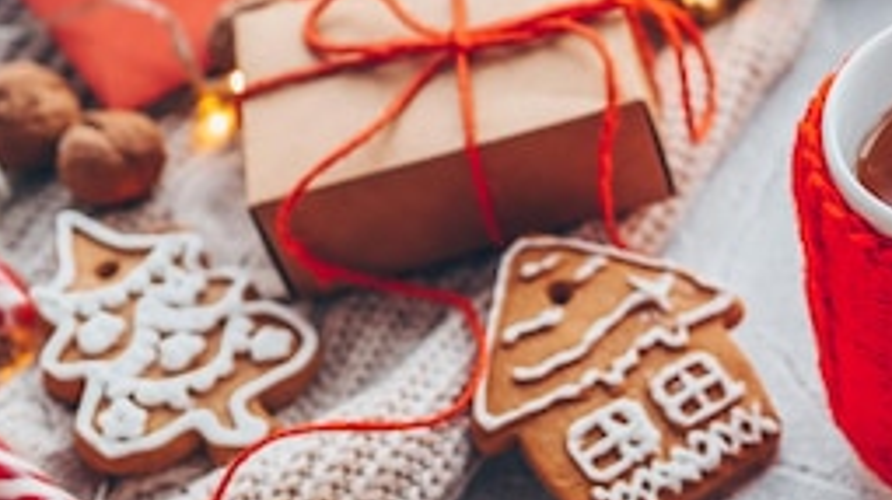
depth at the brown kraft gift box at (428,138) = 0.756 meters
